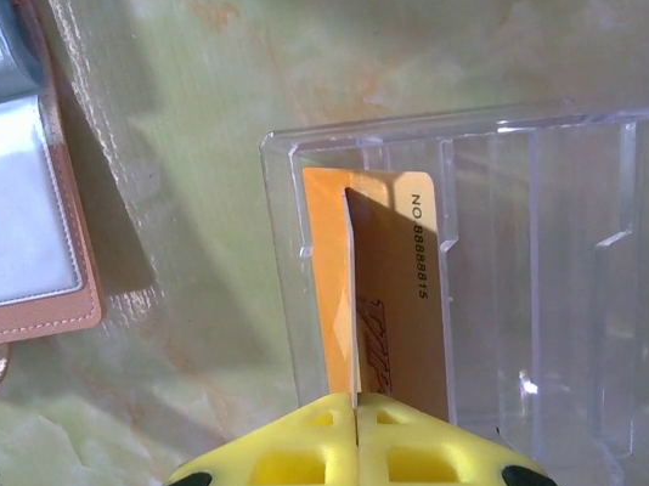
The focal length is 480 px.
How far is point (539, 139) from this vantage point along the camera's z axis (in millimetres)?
140

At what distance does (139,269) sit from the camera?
0.546 feet

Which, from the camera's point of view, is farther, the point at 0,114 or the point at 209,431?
the point at 209,431

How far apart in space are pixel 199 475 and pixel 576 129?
0.135 metres

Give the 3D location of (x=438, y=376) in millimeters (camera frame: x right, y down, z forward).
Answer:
(26, 31, 108)

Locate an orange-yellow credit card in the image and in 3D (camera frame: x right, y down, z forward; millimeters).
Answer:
(395,316), at (17, 17, 110)

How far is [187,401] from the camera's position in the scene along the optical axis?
17.9 centimetres

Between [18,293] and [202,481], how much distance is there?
4.89 inches

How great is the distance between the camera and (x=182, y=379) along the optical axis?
0.176m

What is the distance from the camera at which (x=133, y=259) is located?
0.543ft

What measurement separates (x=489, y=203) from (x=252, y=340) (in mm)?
93

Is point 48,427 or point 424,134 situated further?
point 48,427

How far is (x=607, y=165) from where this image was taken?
0.139 m

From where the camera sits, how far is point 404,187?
10.3cm

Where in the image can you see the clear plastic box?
[526,304]

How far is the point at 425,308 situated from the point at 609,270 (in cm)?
8.2

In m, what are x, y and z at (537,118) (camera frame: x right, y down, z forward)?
(0.064, -0.038, 0.138)

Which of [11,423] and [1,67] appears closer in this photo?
[1,67]

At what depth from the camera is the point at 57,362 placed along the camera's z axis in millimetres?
180
